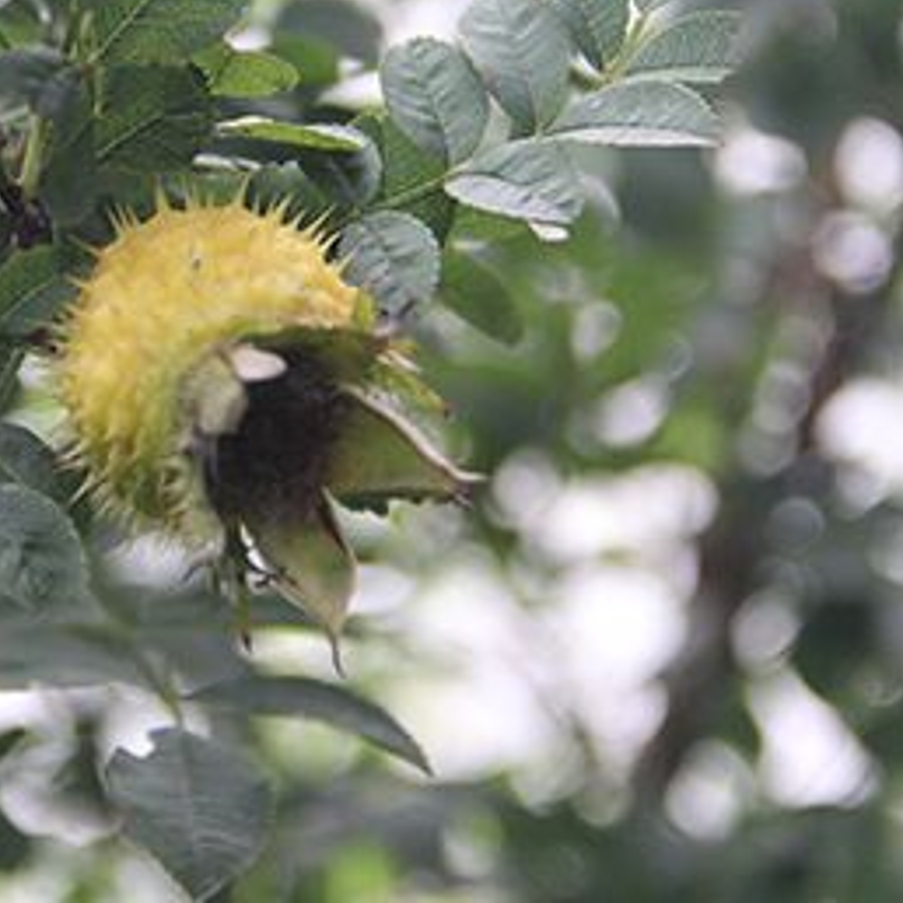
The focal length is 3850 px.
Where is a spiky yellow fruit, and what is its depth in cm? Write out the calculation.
Pixel: (243, 393)
Opposite edges: (113, 239), (351, 579)
Span in pixels = √((351 - 113)² + (579 - 239)²) = 415 px
Real span ≈ 4.1 cm
Distance = focal length × real span / span in pixels = 3850 × 4.1 / 415 = 38.0 cm
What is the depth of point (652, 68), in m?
0.405
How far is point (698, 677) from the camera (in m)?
0.612
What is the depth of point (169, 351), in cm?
37.5
